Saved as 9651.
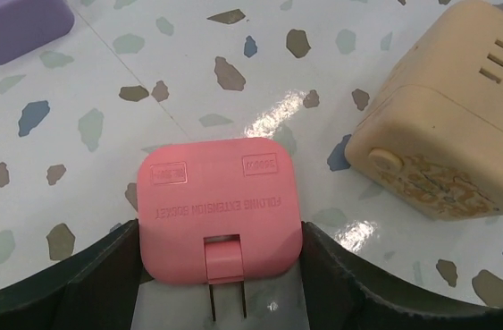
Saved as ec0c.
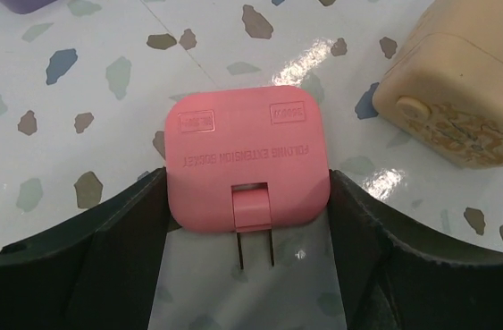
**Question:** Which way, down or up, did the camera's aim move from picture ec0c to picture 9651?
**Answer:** up

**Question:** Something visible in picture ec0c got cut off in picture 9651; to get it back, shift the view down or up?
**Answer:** down

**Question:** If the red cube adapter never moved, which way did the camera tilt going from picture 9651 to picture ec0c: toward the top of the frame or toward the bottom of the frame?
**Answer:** toward the bottom of the frame

